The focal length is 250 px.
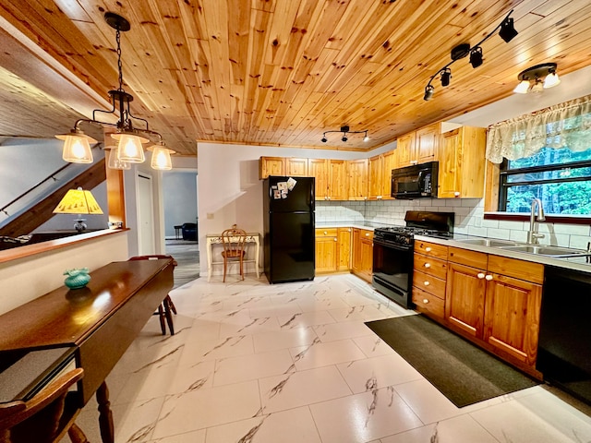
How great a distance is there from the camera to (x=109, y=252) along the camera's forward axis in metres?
2.70

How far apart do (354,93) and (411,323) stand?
8.56ft

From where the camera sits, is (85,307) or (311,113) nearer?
(85,307)

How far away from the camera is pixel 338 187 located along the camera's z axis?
480 cm

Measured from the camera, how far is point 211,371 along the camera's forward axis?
203 centimetres

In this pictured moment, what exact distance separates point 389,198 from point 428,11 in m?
2.86

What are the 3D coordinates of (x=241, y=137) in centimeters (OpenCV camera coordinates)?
(-94, -147, 434)

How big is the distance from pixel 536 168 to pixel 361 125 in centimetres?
205

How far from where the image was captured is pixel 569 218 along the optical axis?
7.13ft

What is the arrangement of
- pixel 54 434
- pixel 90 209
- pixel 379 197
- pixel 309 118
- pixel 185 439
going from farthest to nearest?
pixel 379 197 → pixel 309 118 → pixel 90 209 → pixel 185 439 → pixel 54 434

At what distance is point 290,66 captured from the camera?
2.12 metres

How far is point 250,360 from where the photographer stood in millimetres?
2172

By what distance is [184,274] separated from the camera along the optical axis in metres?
4.75

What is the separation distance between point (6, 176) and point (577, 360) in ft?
27.8

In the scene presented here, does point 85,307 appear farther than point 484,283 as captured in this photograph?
No

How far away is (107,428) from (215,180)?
12.4 ft

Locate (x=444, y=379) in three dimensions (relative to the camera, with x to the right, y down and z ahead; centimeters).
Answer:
(115, 122, 193)

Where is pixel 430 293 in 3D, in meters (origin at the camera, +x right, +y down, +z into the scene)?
(1.55, 0.82, 2.86)

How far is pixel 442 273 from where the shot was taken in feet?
8.84

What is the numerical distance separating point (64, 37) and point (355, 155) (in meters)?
4.53

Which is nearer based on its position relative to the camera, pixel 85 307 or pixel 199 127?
pixel 85 307

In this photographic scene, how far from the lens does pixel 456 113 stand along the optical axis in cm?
321

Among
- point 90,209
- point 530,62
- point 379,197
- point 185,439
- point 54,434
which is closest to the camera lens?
point 54,434
